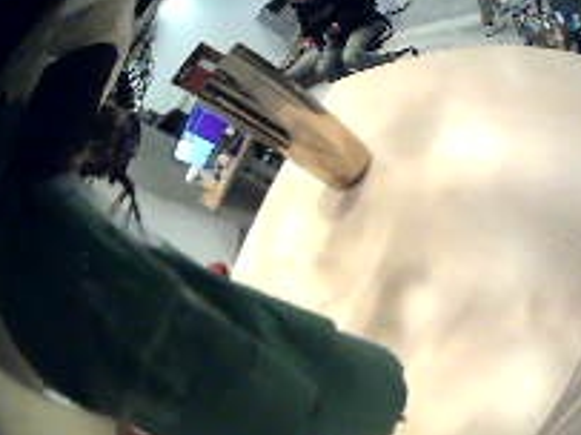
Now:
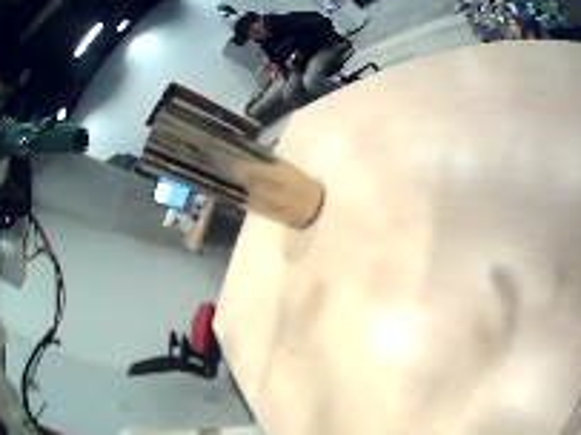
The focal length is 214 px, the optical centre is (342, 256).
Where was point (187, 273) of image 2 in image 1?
[205, 232]
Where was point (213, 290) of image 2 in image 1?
[224, 251]
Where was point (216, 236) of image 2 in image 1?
[236, 198]
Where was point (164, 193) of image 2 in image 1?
[185, 150]
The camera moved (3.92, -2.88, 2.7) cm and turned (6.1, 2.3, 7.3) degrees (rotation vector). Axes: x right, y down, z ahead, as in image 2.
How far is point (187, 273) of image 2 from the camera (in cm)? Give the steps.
In image 1: (205, 232)
Lens distortion: too large to triangulate
Estimated depth ≈ 230.3 cm
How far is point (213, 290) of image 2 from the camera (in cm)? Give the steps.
In image 1: (224, 251)
Lens distortion: too large to triangulate
Estimated depth ≈ 248.1 cm
